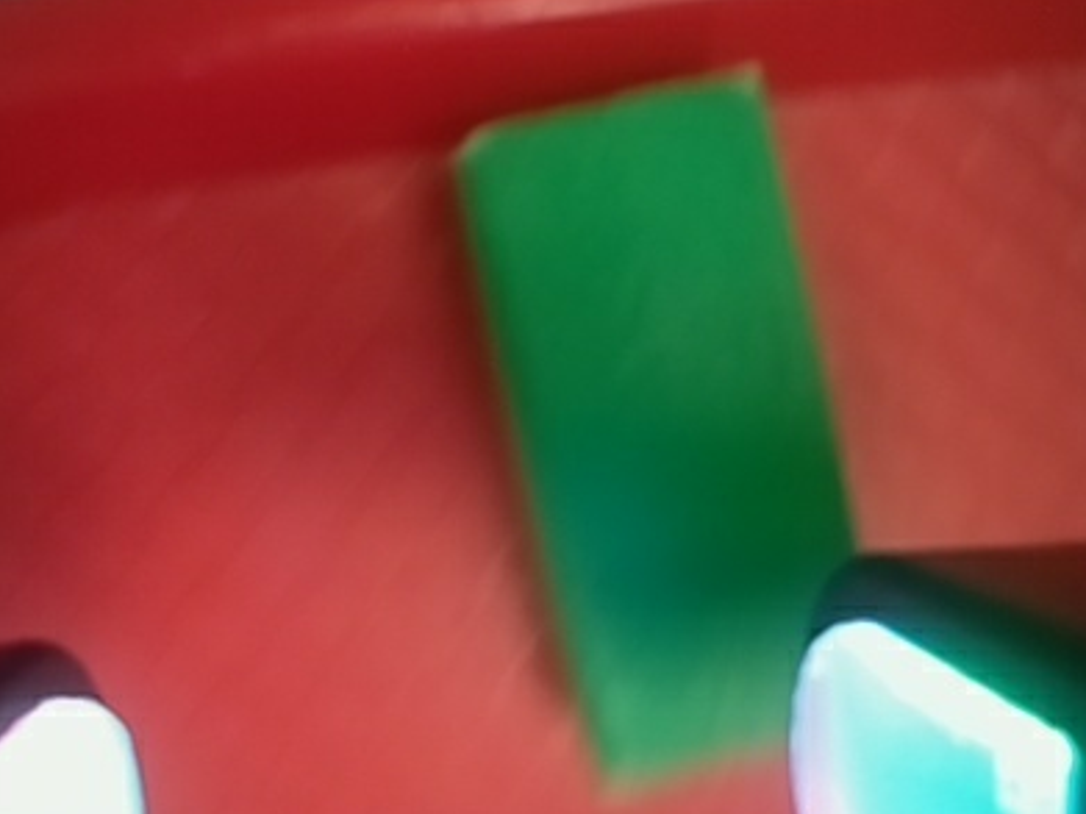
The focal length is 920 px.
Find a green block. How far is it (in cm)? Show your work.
Position in the image: (654, 345)
Edges: (601, 103), (744, 752)
Size in the image = sqrt((744 - 601)**2 + (752 - 103)**2) = 665 px
True size ~ 6.9 cm
Distance = focal length * true size / size in the image = 920 * 6.9 / 665 = 9.5 cm
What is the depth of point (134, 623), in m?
0.103
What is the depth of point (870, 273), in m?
0.110
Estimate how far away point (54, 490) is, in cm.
10.2
